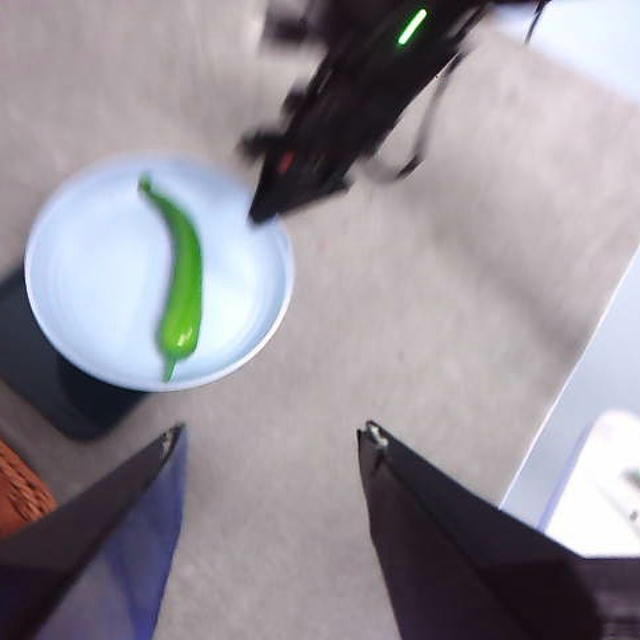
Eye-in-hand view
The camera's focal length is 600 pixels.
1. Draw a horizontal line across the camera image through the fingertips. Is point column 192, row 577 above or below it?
Below
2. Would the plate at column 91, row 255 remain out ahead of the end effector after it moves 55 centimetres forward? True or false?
False
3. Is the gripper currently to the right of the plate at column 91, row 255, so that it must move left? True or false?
True
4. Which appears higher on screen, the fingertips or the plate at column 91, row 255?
The plate at column 91, row 255
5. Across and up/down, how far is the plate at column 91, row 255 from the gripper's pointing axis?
15.0 centimetres to the left; 5.1 centimetres down
